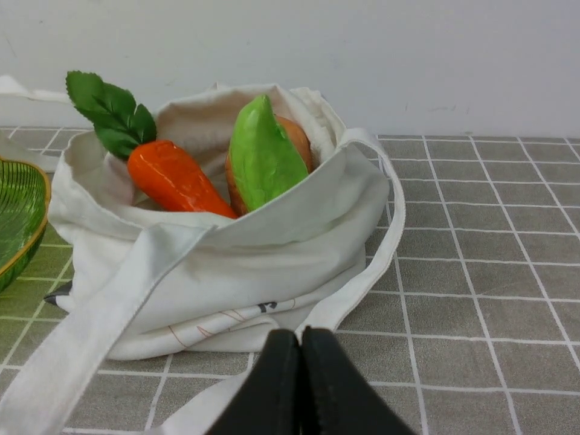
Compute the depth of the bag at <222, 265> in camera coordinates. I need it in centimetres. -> approximately 30.0cm
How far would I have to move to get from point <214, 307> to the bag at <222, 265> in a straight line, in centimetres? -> approximately 2.3cm
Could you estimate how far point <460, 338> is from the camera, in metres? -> approximately 0.336m
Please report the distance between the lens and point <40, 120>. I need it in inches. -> approximately 22.4in
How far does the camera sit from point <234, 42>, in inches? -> approximately 20.8in
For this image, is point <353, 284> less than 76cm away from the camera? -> yep
